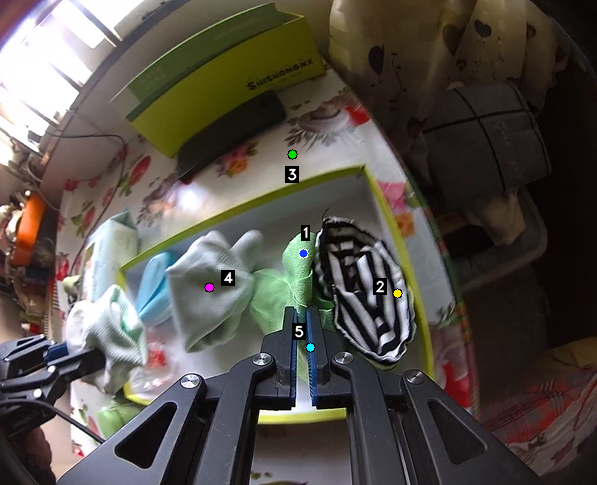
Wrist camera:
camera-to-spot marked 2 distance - 114 millimetres
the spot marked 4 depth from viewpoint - 144 millimetres
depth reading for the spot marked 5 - 88 millimetres
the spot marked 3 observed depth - 213 millimetres
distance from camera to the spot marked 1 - 123 millimetres
